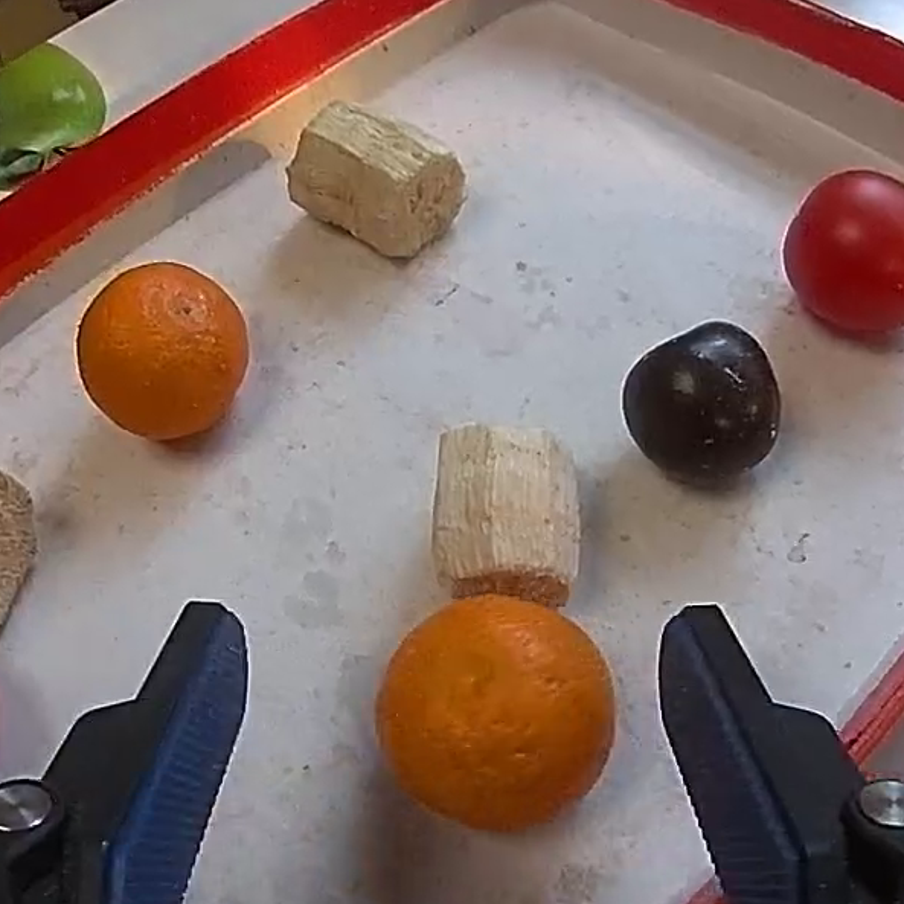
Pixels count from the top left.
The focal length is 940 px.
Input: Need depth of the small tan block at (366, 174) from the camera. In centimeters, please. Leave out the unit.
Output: 19.8
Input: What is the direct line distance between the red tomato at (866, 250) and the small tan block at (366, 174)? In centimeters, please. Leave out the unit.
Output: 10.4
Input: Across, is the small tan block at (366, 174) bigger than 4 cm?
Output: no
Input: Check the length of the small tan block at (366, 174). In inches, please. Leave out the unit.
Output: 1.5
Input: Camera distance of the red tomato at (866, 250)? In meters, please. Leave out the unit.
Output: 0.161
